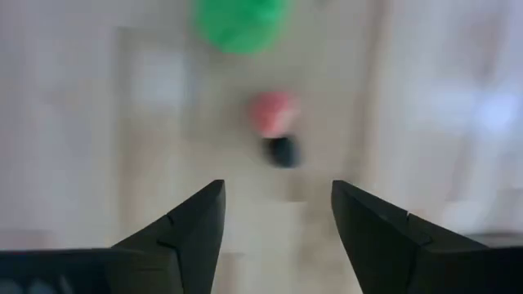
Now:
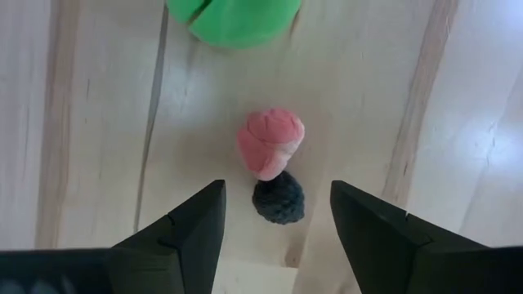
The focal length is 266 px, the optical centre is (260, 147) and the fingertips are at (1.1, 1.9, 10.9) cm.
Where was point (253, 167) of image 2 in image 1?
[264, 129]
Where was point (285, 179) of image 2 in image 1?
[284, 137]
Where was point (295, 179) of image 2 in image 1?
[292, 135]
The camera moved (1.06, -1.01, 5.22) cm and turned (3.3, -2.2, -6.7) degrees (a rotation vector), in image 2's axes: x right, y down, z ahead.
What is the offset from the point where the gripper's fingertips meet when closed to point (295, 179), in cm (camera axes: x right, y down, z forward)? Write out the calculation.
In image 1: (292, 135)
Lens distortion: small
With the camera's turn undone = (292, 135) rotated by (-3.3, 2.2, 6.7) degrees = (303, 155)
Shift in y = 155 - 179 = -24 px
Pixels from centre = 155 - 147 = 8 px
Depth = (focal length × move down - pixels from centre × move ahead) / shift = (266 × (-1.01) - 8 × 5.22) / (-24) = (-268.66 - 41.76) / (-24) = -310.42 / (-24) = 12.9 cm
Right of the camera = (x - centre x) × depth / focal length = (295 - 260) × 12.9 / 266 = 1.7 cm
Down from the camera = (y - centre y) × depth / focal length = (179 - 147) × 12.9 / 266 = 1.6 cm
Offset = (right, down, depth) - fingertips = (1.7, 1.6, 12.9) - (1.1, 1.9, 10.9) = (0.6, -0.3, 2.0) cm
Would the fingertips close on that exact spot? no
